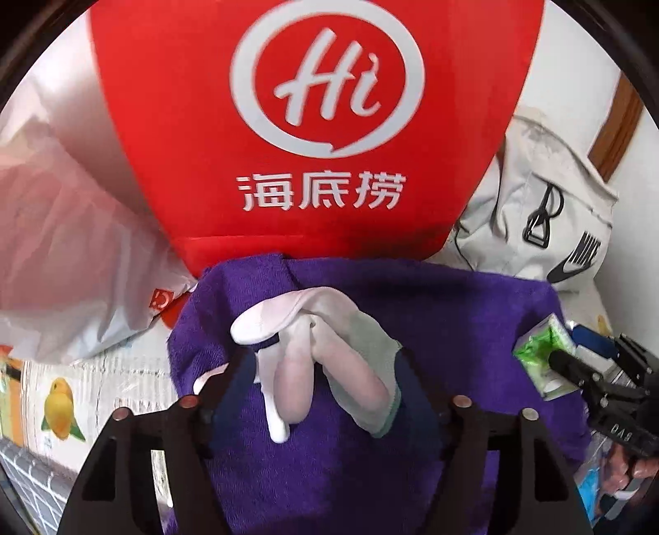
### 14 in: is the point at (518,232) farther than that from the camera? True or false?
false

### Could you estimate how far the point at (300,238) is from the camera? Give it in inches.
approx. 7 in

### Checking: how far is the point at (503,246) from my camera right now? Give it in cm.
approx. 19 cm

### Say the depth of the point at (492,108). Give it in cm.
approx. 9 cm

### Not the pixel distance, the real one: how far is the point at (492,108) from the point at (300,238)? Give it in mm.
approx. 150 mm

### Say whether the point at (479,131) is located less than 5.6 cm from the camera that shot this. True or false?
false

